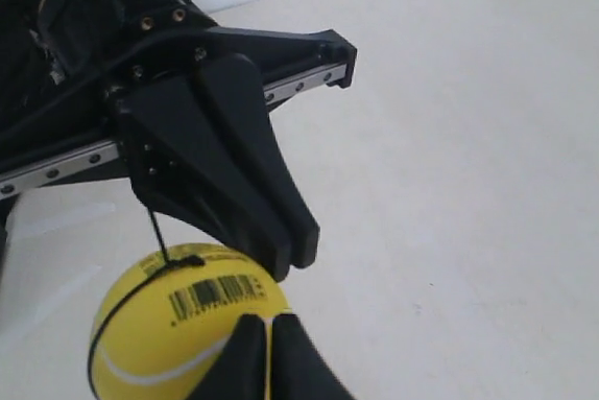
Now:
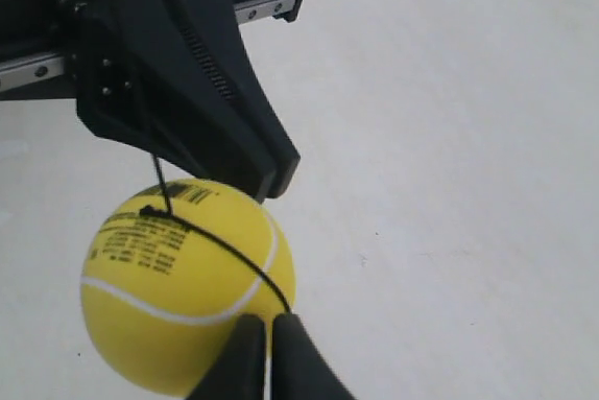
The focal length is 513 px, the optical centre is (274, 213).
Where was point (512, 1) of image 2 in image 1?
[563, 58]
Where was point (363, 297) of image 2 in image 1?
[418, 344]
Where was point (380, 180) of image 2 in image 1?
[433, 232]
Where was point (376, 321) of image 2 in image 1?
[430, 368]
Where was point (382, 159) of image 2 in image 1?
[435, 212]
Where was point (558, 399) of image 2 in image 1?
out of view
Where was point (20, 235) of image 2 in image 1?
[108, 285]
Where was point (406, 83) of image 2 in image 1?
[457, 140]
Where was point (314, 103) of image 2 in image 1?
[369, 162]
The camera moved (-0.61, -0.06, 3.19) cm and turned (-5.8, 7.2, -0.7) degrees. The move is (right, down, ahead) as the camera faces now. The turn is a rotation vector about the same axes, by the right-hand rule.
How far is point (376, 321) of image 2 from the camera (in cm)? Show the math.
Same point in image 1: (430, 368)
Lens distortion: small
Corrected for the turn = (430, 368) rotated by (5.8, -7.2, 0.7) degrees = (357, 311)
Shift in x = 357 − 376 = -19 px
Pixels from centre = 357 − 274 = 83 px
Depth = (focal length × move right − pixels from centre × move ahead) / shift = (513 × (-0.61) − 83 × 3.19) / (-19) = (-312.93 − 264.77) / (-19) = -577.7 / (-19) = 30.4 cm
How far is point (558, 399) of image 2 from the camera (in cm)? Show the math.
Same point in image 1: out of view, so can't triangulate
Depth ≈ 26.9 cm
